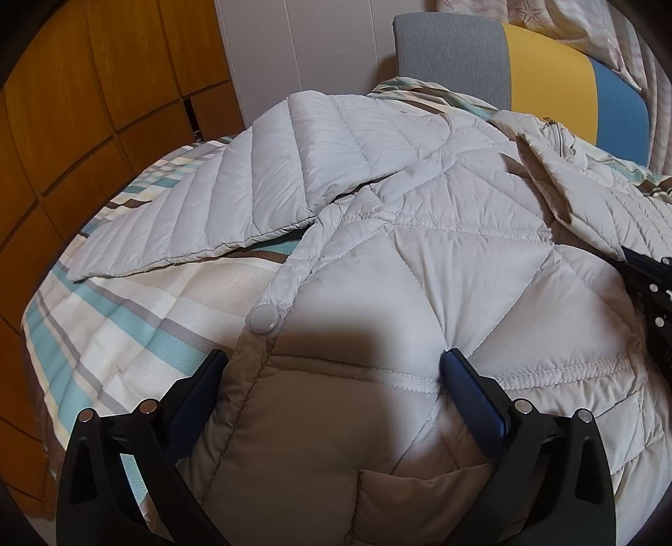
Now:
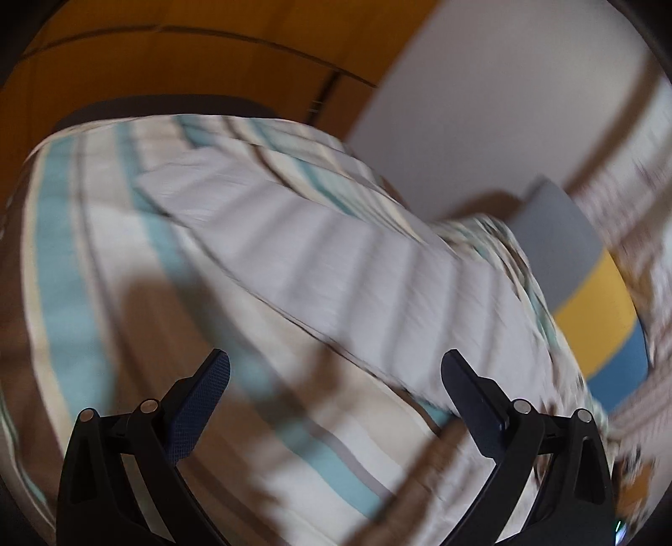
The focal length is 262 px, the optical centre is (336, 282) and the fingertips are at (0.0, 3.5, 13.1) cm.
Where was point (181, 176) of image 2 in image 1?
[84, 255]
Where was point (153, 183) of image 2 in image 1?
[74, 272]
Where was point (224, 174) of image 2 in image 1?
[105, 232]
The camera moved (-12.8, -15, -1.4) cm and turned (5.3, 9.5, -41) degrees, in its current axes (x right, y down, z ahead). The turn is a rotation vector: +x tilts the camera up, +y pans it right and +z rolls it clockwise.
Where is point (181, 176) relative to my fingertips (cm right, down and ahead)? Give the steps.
Match in image 1: (84, 255)
Lens distortion: too large to triangulate
Depth ≈ 21.0 cm
Right of the camera ≈ -15.3 cm
Down from the camera ≈ -10.5 cm
Offset = (right, down, depth) − fingertips = (-15.3, -10.5, 21.0) − (0.0, 3.5, 13.1) = (-15.3, -14.0, 7.9) cm
If I closed now, would that point be between the fingertips? no
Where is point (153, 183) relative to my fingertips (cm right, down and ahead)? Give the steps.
Match in image 1: (74, 272)
Lens distortion: too large to triangulate
Depth ≈ 19.7 cm
Right of the camera ≈ -18.0 cm
Down from the camera ≈ -9.8 cm
Offset = (right, down, depth) − fingertips = (-18.0, -9.8, 19.7) − (0.0, 3.5, 13.1) = (-18.0, -13.3, 6.6) cm
If I closed now, would that point be between the fingertips? no
